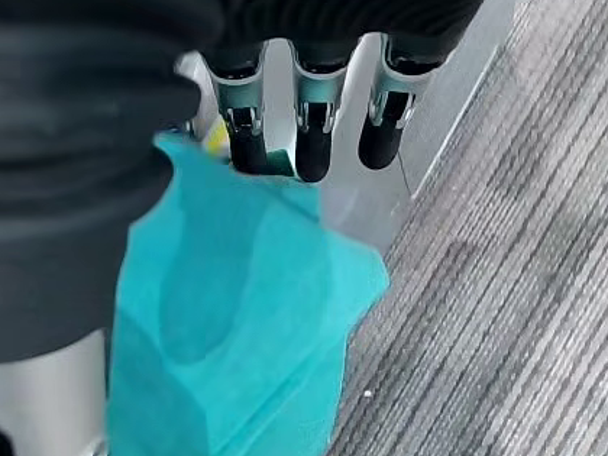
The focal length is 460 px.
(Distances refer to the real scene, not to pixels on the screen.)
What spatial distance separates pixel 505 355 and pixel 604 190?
4.96 inches

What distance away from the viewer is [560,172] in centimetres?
33.1

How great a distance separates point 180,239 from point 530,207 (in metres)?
0.276

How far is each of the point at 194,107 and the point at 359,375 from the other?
304 mm

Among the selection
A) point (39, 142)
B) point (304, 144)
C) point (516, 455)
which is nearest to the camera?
point (39, 142)

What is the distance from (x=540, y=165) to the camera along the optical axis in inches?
13.20

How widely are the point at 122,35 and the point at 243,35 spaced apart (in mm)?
36

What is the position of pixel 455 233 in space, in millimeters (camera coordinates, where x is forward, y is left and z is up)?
(341, -109, -5)

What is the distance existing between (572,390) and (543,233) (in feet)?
0.338

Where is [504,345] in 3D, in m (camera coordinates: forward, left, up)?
(0.309, -0.134, -0.079)

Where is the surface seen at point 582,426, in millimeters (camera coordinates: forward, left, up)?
(282, -171, -123)

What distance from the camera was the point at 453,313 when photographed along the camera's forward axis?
0.325 m

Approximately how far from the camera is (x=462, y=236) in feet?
1.109

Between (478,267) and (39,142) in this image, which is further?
(478,267)

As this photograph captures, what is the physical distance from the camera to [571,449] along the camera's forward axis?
0.280 meters

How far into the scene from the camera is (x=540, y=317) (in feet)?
1.009

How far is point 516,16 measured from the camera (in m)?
0.381

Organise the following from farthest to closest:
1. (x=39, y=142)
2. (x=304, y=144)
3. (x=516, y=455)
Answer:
1. (x=516, y=455)
2. (x=304, y=144)
3. (x=39, y=142)

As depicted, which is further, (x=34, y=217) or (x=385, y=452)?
(x=385, y=452)

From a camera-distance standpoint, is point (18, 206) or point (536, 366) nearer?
point (18, 206)

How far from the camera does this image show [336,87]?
13.7 centimetres

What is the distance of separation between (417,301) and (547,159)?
13.1 centimetres

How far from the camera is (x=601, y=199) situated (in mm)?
318
